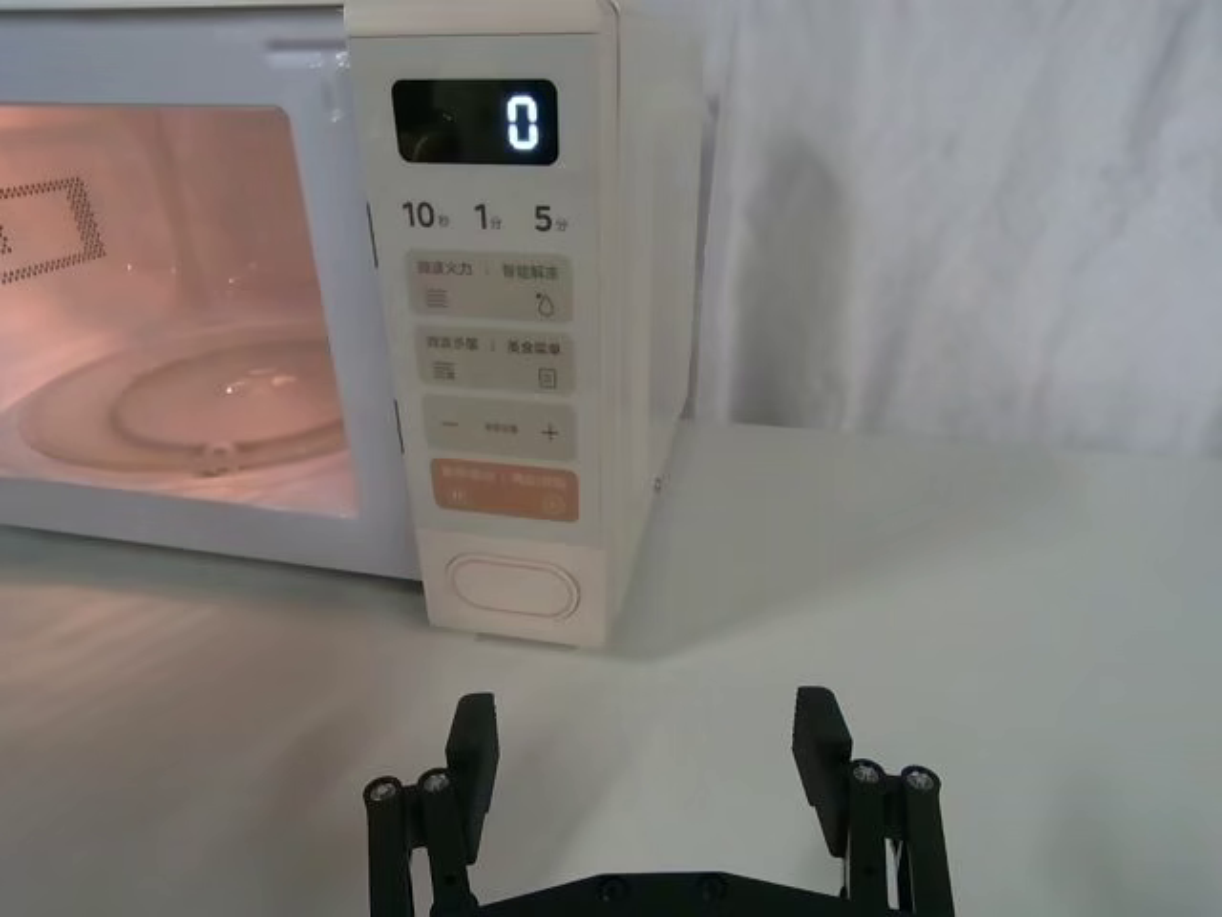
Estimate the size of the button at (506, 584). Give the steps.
Real span: about 5.7 cm
Edge pixels: (448, 577), (578, 594)
Apparent span = sqrt((578 - 448)^2 + (594 - 577)^2) = 131 px
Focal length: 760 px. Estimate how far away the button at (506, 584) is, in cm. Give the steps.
Depth = focal length * real span / apparent span = 760 * 5.7 / 131 = 33.1 cm
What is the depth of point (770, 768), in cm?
28.6
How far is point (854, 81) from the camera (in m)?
0.510
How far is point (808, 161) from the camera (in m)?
0.538
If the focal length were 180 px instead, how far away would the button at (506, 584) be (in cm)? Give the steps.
Depth = focal length * real span / apparent span = 180 * 5.7 / 131 = 7.8 cm
